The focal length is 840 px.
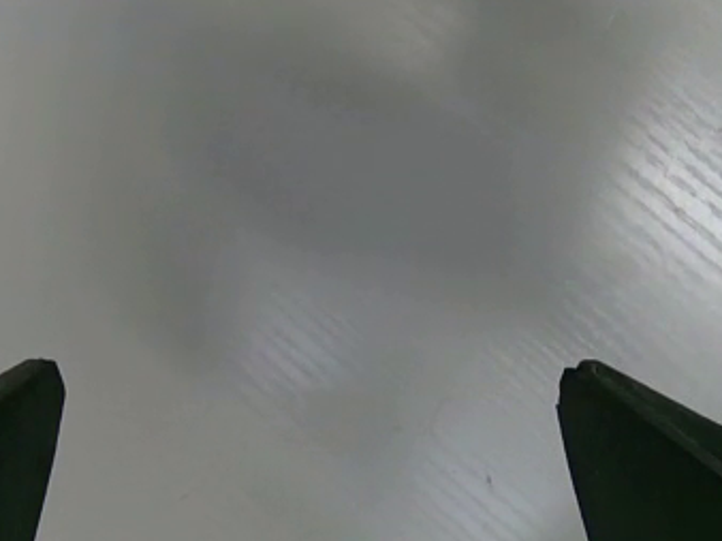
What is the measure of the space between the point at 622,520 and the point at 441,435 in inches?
4.81

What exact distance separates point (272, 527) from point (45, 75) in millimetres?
150

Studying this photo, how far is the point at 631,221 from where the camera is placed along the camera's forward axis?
8.53 inches

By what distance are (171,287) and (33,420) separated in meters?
0.11

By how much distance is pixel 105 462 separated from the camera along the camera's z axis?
264 millimetres

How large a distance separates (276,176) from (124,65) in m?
0.05

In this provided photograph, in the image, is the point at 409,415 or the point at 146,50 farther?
the point at 409,415

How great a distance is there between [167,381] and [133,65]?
9.3 cm

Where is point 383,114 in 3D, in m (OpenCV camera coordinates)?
(0.006, -0.040, 0.218)

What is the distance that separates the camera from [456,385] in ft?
0.78

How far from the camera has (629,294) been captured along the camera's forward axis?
22.2cm

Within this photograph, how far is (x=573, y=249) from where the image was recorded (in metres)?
0.22

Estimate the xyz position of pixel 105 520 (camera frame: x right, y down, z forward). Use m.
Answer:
(-0.083, 0.081, 0.271)

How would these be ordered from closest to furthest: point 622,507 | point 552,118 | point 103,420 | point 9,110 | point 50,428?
1. point 622,507
2. point 50,428
3. point 552,118
4. point 9,110
5. point 103,420

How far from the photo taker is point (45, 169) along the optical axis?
0.24 meters

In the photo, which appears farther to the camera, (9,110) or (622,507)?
(9,110)

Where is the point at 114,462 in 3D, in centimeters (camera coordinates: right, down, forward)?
(-7.8, 6.1, 26.4)

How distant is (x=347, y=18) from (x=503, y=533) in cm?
15.3

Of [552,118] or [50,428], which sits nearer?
[50,428]

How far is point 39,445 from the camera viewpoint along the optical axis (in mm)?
137

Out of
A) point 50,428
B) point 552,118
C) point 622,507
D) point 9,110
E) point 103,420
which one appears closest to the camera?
point 622,507

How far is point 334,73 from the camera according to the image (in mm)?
217

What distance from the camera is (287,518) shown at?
25.9 cm
